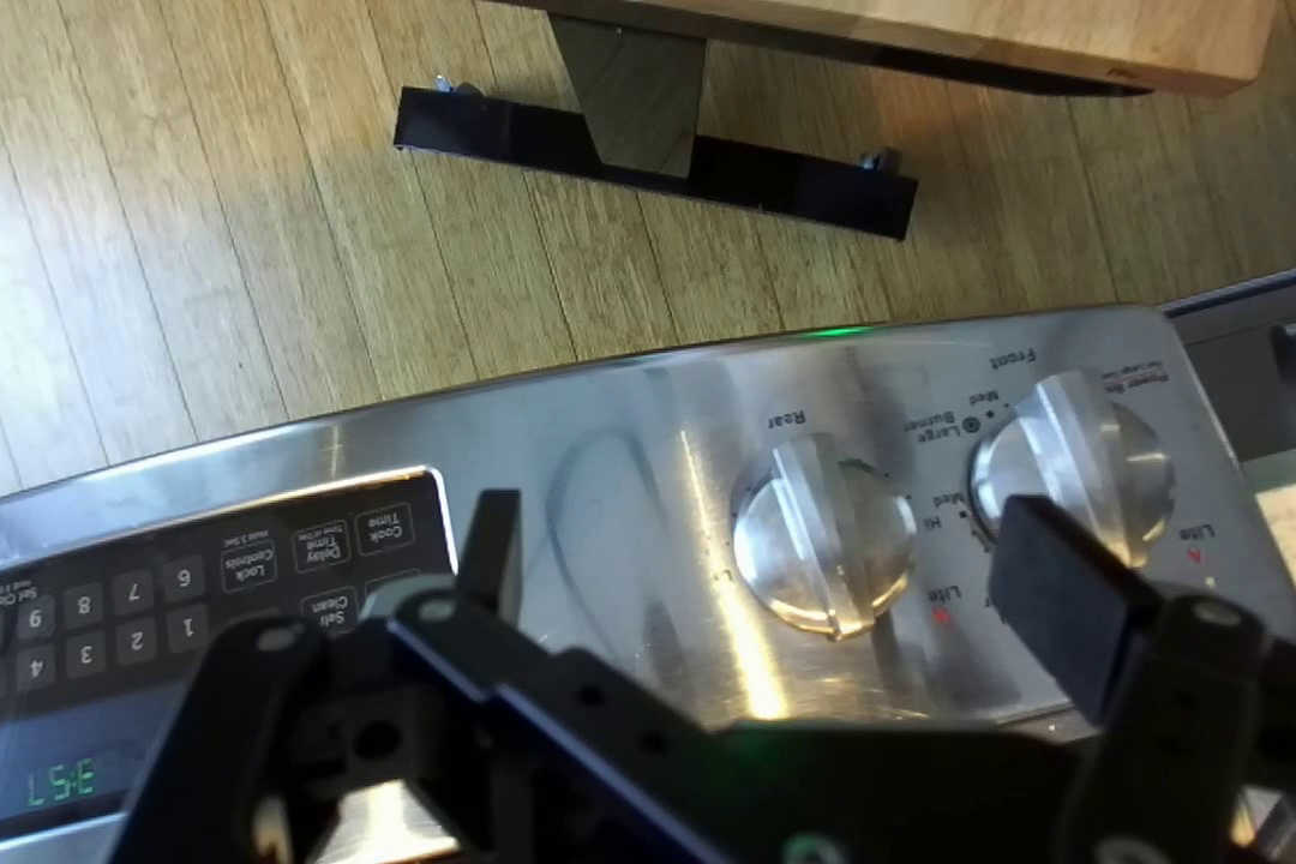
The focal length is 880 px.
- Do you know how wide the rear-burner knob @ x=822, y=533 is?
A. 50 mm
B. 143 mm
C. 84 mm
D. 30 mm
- A
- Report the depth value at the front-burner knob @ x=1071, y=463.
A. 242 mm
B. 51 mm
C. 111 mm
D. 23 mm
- A
